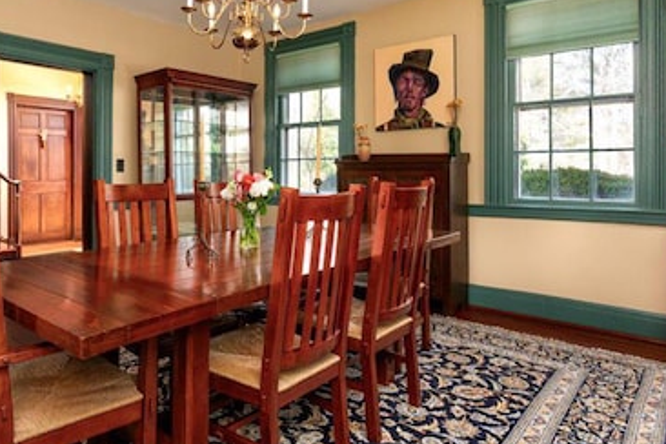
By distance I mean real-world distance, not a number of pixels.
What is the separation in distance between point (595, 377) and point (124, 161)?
3881 millimetres

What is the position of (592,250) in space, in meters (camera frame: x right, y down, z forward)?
(1.80, 0.16, 3.98)

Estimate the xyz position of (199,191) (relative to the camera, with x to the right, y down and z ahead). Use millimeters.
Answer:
(-823, -187, 2937)

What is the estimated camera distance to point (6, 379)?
4.06ft

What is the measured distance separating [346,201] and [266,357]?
1.95ft

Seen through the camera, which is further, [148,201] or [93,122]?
[93,122]

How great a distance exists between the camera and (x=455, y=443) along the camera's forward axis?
2319 millimetres

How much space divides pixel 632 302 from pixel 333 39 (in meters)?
3.29

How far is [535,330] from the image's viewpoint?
3932 millimetres

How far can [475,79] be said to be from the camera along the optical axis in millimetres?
4257

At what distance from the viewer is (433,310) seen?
434 cm

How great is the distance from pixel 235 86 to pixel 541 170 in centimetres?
297

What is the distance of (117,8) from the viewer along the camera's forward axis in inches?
166

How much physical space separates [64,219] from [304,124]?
411cm

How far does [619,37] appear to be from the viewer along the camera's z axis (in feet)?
12.2

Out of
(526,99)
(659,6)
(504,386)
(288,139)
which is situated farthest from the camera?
(288,139)

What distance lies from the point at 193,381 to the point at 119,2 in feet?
12.4

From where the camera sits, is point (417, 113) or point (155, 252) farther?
point (417, 113)

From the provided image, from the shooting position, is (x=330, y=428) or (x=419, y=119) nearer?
(x=330, y=428)

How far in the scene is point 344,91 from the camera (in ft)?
16.2

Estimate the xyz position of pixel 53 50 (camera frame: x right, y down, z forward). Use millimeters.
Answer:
(-2367, -1451, 3761)

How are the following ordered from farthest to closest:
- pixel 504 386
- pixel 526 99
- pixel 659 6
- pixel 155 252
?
pixel 526 99 → pixel 659 6 → pixel 504 386 → pixel 155 252

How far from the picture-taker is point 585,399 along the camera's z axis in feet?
9.24
